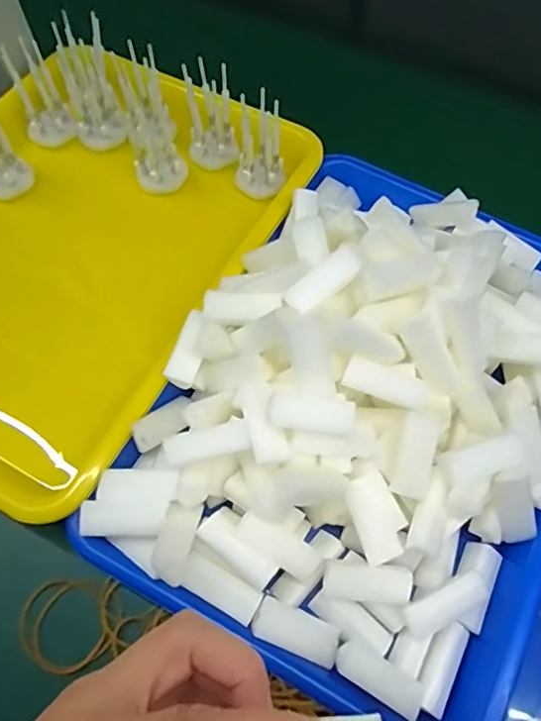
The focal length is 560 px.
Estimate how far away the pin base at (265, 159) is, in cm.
41.0
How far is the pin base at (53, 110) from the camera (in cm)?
43.3
